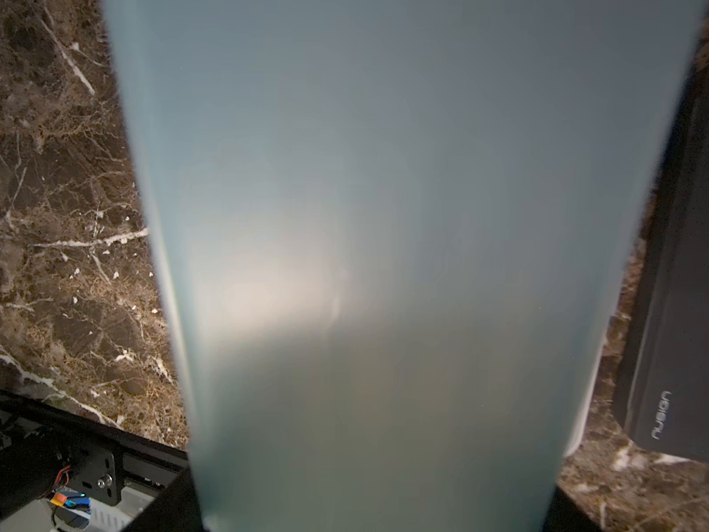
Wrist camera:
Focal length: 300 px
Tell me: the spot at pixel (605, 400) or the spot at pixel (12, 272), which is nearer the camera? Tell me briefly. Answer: It's the spot at pixel (605, 400).
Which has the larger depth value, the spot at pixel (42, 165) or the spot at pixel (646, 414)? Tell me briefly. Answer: The spot at pixel (42, 165) is more distant.
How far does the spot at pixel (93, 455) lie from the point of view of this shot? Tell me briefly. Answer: Depth: 0.333 metres.
